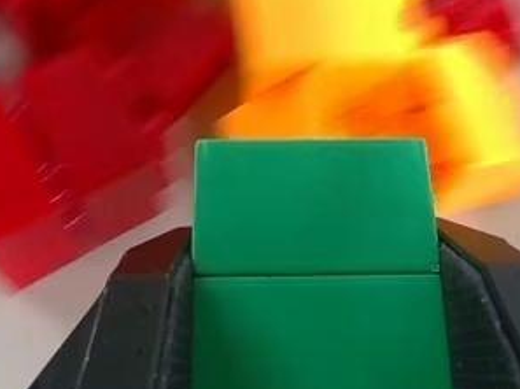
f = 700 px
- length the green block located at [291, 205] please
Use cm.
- 3.1 cm
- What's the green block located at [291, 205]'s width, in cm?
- 1.8 cm
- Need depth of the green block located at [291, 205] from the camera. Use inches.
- 3.6 in
